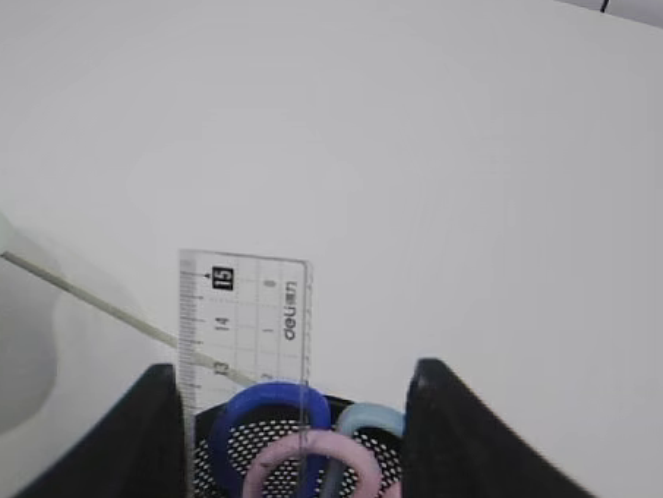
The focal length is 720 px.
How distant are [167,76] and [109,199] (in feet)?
0.50

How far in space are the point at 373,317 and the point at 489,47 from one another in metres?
0.35

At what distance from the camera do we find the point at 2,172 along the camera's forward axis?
0.41 metres

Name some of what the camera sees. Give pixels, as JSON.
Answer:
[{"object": "clear ruler", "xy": [245, 320]}]

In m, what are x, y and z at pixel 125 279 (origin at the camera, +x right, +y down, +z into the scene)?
(-0.102, 0.015, 0.350)

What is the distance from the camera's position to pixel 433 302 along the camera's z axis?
36.1 cm

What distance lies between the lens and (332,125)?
48.7 cm

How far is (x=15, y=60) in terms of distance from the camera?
511mm

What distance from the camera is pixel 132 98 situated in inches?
19.18

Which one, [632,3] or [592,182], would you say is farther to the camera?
[632,3]

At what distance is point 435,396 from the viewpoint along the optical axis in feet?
0.34

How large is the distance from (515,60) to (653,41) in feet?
0.49

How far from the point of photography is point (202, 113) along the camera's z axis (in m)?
0.48

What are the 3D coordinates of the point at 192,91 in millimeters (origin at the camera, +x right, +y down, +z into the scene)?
(-99, -112, 503)

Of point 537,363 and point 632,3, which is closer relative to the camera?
point 537,363

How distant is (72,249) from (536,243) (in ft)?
0.82

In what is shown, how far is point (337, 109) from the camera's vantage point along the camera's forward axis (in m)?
0.51

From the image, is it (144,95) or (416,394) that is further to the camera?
(144,95)
